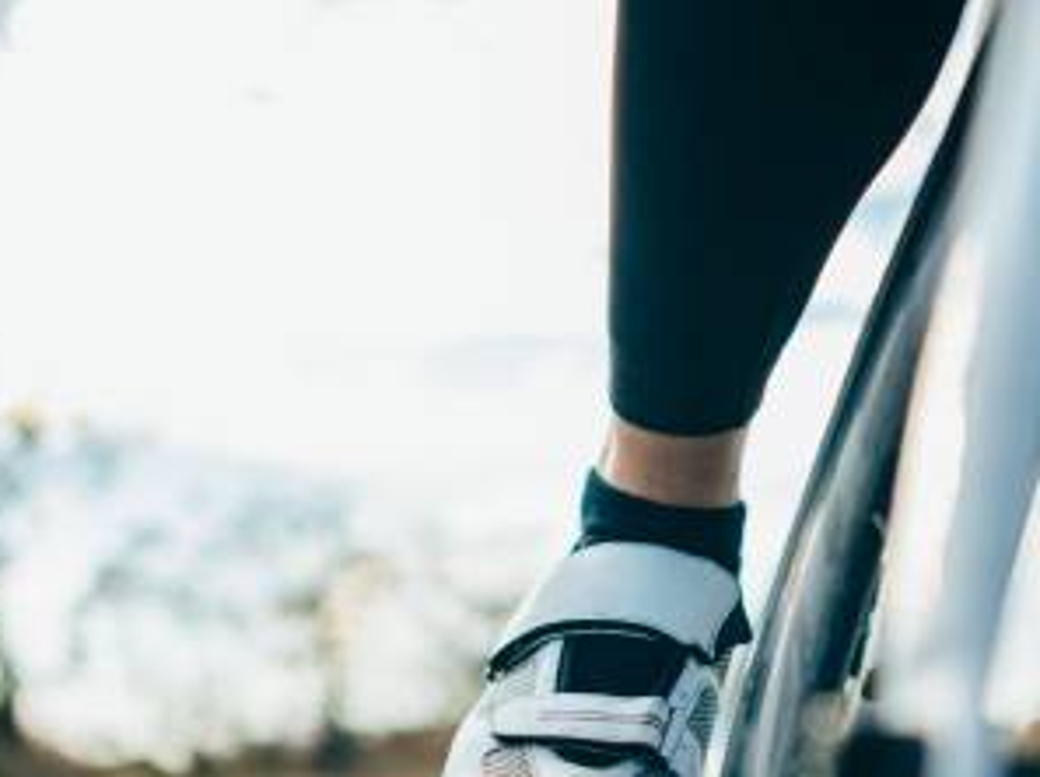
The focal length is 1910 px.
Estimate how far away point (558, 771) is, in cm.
69.3
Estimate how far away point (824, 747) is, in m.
0.636
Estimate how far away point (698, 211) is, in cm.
64.4
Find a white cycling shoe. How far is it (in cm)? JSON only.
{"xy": [593, 729], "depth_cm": 68.9}
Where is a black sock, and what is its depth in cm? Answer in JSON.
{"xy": [646, 530], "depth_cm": 73.5}
